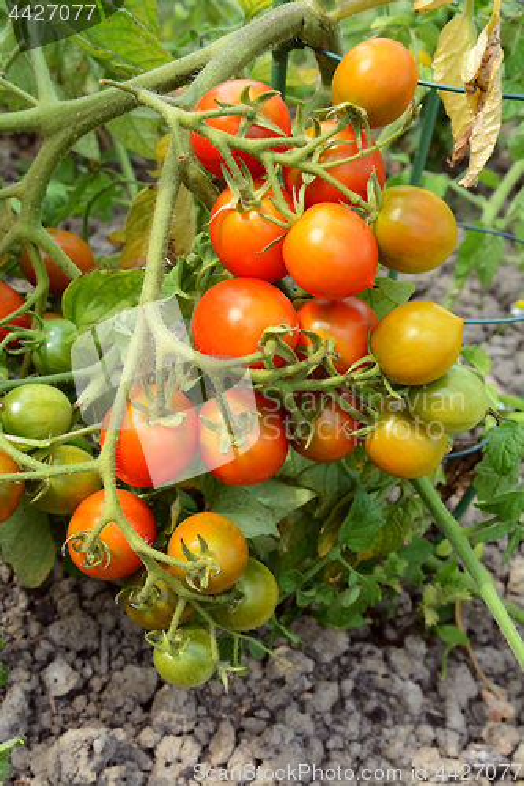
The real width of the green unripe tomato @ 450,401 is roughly 0.034 metres.
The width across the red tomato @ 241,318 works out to 0.040 metres.
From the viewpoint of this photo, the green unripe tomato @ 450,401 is 0.361 metres away.
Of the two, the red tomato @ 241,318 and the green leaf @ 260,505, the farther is the green leaf.
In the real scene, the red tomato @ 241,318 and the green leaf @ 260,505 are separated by 0.109 metres, point to point.
